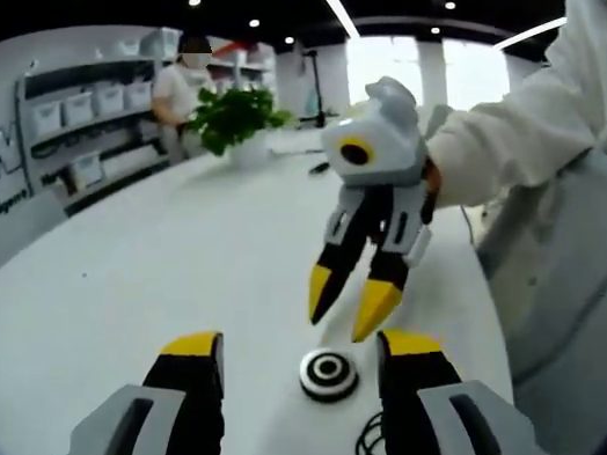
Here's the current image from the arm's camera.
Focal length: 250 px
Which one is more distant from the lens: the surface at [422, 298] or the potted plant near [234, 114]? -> the potted plant near [234, 114]
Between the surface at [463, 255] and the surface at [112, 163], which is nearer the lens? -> the surface at [463, 255]
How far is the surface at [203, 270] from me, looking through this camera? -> about 12.2 inches
